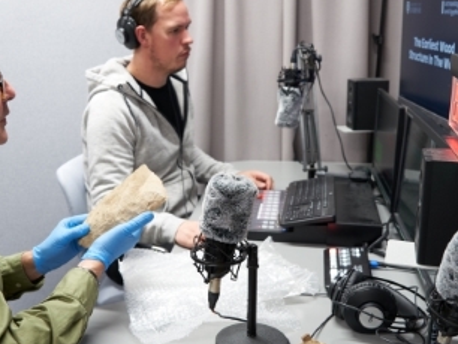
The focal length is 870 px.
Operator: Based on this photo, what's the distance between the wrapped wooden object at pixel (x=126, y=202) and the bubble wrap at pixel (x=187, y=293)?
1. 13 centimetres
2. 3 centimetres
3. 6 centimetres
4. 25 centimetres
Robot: 4
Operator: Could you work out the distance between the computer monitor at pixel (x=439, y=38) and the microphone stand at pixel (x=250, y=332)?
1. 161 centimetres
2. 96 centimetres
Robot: 2
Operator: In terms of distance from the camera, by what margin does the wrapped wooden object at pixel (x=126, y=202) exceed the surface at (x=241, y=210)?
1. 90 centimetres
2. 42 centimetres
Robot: 2
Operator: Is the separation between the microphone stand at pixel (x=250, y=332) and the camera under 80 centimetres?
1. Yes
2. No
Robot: 2
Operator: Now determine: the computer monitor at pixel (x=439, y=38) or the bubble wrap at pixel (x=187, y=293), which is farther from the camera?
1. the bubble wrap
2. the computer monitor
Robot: 2
